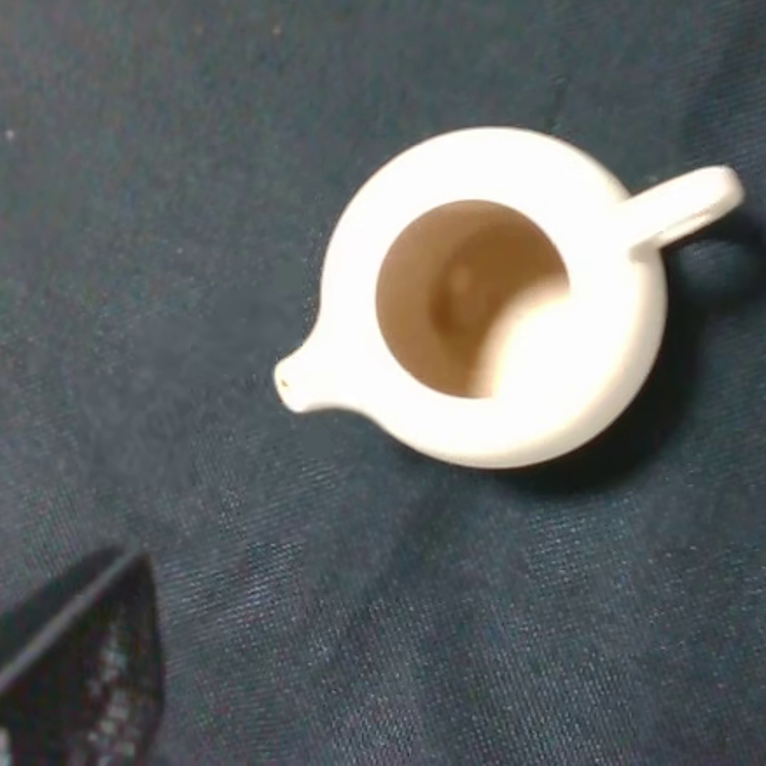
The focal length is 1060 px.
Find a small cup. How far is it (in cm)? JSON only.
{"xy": [494, 315], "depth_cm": 30.4}
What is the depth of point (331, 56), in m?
0.31
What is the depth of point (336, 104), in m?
0.31
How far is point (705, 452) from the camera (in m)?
0.30
